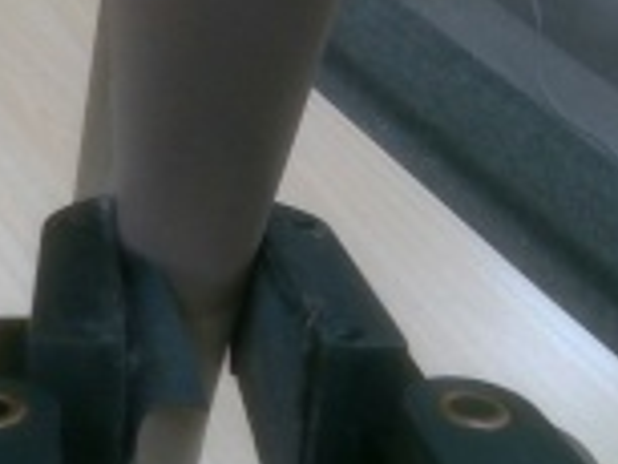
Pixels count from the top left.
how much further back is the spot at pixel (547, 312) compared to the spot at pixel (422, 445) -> Looks like 17.9 in.
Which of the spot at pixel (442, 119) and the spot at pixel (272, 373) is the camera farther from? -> The spot at pixel (442, 119) is further away.
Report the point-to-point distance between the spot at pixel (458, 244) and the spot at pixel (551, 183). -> I get 55.8 in.
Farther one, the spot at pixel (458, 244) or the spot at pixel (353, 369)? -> The spot at pixel (458, 244).
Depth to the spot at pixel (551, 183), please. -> Roughly 74.7 in.
